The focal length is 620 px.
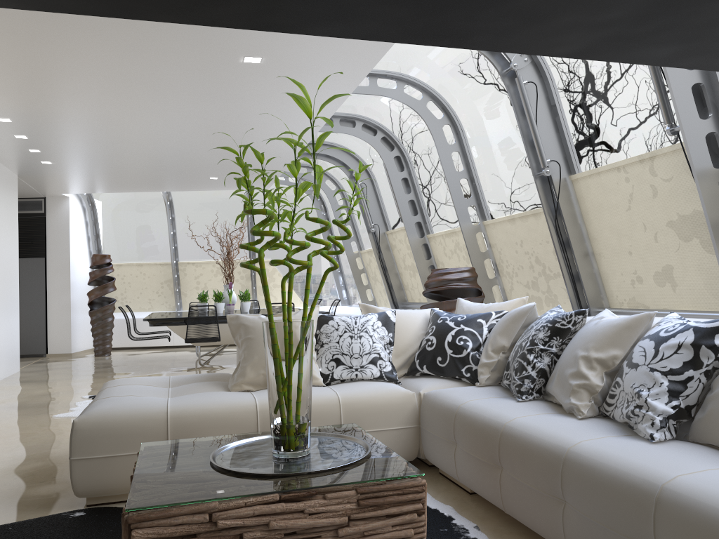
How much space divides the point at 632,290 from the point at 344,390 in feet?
8.28

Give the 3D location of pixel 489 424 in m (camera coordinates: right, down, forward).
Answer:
(0.58, 0.70, 2.81)

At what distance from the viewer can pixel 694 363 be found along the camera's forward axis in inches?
88.4

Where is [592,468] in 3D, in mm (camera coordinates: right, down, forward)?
(788, 674, 2109)

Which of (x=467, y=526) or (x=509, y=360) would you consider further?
(x=509, y=360)

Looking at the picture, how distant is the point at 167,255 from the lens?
495 inches

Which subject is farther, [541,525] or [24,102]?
[24,102]

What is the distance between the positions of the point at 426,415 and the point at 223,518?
68.8 inches

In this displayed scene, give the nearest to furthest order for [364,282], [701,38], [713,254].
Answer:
[701,38]
[713,254]
[364,282]

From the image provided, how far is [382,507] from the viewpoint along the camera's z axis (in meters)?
2.06

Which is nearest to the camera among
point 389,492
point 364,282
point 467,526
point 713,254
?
point 389,492

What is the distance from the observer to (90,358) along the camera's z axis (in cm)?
1068

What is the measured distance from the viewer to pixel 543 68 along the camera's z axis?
195 inches

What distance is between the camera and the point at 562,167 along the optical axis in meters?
5.03

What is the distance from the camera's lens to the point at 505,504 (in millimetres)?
2668

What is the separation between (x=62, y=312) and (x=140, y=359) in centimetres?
212

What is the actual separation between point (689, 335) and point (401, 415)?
1691mm

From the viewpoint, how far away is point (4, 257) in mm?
8496

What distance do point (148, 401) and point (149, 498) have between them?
1.50m

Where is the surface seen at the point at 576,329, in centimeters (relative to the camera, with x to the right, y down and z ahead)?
(106, 29, 303)

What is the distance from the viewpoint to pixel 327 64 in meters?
5.08

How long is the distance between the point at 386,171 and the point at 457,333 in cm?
454

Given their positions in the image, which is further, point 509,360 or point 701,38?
point 509,360
